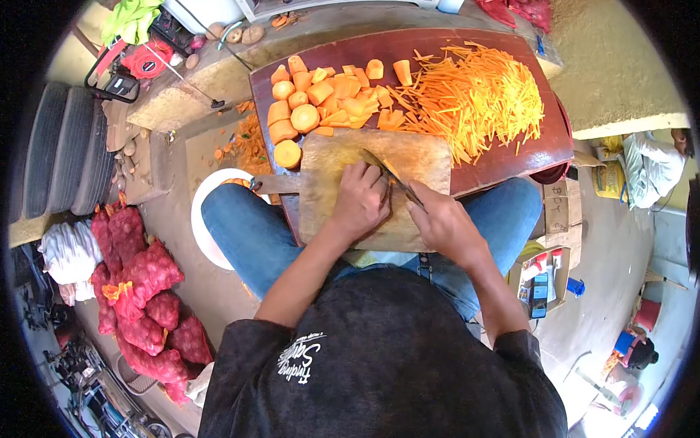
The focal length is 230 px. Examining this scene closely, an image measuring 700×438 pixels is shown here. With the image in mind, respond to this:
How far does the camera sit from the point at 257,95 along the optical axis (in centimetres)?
43.7

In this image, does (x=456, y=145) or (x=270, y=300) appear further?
(x=456, y=145)

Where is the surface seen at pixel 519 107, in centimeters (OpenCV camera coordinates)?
(40.6, -27.8, 38.6)

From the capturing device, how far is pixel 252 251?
40.1cm

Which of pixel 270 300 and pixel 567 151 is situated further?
pixel 567 151

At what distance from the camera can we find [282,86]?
391mm

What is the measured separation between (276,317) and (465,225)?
1.080 feet

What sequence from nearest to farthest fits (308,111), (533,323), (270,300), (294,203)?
1. (270,300)
2. (308,111)
3. (294,203)
4. (533,323)

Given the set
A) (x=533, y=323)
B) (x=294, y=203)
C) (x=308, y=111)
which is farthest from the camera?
(x=533, y=323)

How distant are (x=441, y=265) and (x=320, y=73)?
488 mm

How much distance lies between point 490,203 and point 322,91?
0.42 metres

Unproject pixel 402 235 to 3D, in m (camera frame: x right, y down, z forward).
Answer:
(0.102, 0.033, 0.437)

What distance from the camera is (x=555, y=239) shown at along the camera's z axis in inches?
34.20

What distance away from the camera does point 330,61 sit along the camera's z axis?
1.422 ft

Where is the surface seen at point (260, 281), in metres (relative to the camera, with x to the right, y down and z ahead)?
(-0.177, 0.122, 0.412)

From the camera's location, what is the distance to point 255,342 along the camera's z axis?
10.55 inches

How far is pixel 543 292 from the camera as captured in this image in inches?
21.55

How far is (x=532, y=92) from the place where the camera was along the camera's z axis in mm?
348

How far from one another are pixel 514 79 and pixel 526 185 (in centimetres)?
25.7

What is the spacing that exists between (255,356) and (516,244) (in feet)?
1.69

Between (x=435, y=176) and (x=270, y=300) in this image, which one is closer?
(x=270, y=300)

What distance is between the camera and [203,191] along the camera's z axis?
746 mm

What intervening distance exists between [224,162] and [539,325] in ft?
6.32
